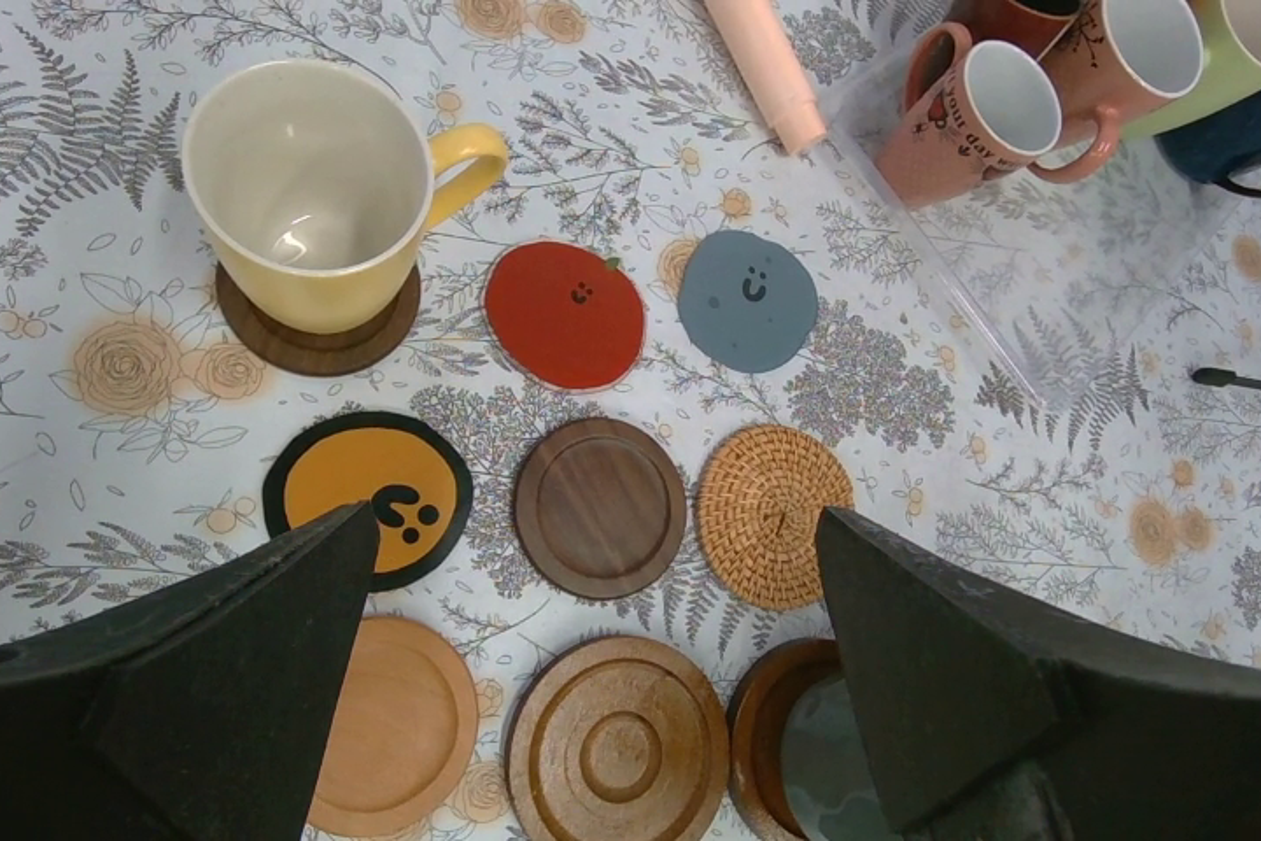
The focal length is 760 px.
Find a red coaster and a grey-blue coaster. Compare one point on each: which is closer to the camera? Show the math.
Red coaster: at (566, 319), depth: about 39.0 cm
Grey-blue coaster: at (746, 298), depth: about 43.0 cm
Compare the depths: 39.0 < 43.0
Closer: red coaster
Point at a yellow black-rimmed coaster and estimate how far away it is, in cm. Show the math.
Position in the image: (370, 456)
Opposite edges: (287, 446), (458, 538)
Span in the image = sqrt((458 - 287)^2 + (538 - 446)^2) = 194 px
Physical span: about 8.7 cm
Depth = focal length * physical span / span in the image = 760 * 8.7 / 194 = 34.1 cm
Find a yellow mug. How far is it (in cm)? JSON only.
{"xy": [314, 165], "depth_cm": 31.8}
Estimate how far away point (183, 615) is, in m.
0.087
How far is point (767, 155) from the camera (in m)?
0.455
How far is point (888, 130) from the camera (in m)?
0.488
